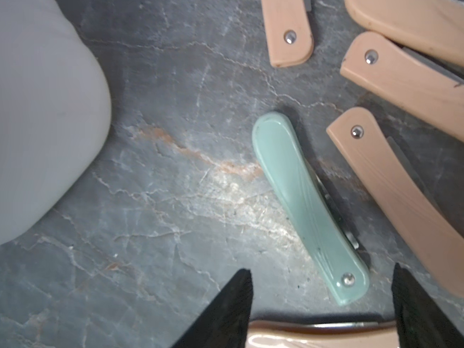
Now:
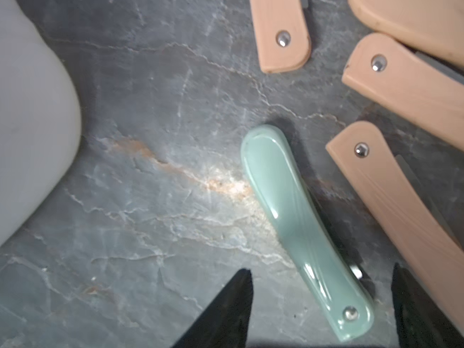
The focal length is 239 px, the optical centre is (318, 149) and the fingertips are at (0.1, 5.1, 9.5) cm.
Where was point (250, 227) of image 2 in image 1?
[259, 205]
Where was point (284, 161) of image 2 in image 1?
[290, 143]
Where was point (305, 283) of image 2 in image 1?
[309, 253]
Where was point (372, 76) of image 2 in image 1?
[366, 68]
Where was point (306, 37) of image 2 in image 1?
[309, 35]
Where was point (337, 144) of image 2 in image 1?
[336, 127]
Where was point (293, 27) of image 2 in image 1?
[299, 27]
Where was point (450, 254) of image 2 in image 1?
[435, 224]
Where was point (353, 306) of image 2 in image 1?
[351, 273]
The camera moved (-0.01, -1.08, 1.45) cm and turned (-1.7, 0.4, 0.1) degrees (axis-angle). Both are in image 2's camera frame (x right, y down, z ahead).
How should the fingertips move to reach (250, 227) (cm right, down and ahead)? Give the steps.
Match in image 1: (259, 205)
Lens distortion: small
Without the rotation = (259, 205) rotated by (1.7, -0.4, -0.1) degrees = (258, 198)
Disparity in y = 198 - 227 = -29 px
Pixels from centre = 198 - 149 = 49 px
Depth = (focal length * move down - pixels from centre * move ahead) / disparity = (239 * (-1.08) - 49 * 1.45) / (-29) = (-258.12 - 71.05) / (-29) = -329.17 / (-29) = 11.4 cm
Right of the camera ~ -3.2 cm
Down from the camera ~ 3.5 cm
From the fingertips = (right, down, depth) - fingertips = (-3.2, 3.5, 11.4) - (0.1, 5.1, 9.5) = (-3.3, -1.6, 1.9) cm
Would closing now pinch that exact spot? no
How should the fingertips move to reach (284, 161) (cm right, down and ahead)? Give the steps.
Match in image 1: (290, 143)
Lens distortion: small
Without the rotation = (290, 143) rotated by (1.7, -0.4, -0.1) degrees = (288, 136)
Disparity in y = 136 - 161 = -25 px
Pixels from centre = 136 - 149 = -13 px
Depth = (focal length * move down - pixels from centre * move ahead) / disparity = (239 * (-1.08) - (-13) * 1.45) / (-25) = (-258.12 - (-18.85)) / (-25) = -239.27 / (-25) = 9.6 cm
Right of the camera = (x - centre x) * depth / focal length = (284 - 318) * 9.6 / 239 = -1.4 cm
Down from the camera = (y - centre y) * depth / focal length = (161 - 149) * 9.6 / 239 = 0.5 cm
From the fingertips = (right, down, depth) - fingertips = (-1.4, 0.5, 9.6) - (0.1, 5.1, 9.5) = (-1.5, -4.6, 0.1) cm
Would closing now pinch that exact spot? no
